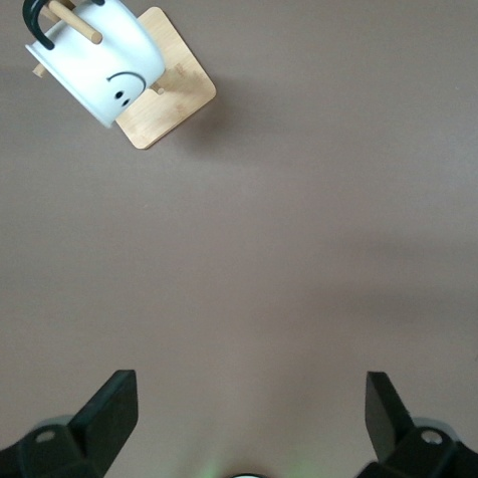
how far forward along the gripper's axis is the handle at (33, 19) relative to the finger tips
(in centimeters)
16.0 centimeters.
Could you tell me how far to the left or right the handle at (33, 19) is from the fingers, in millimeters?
Left 181 millimeters.
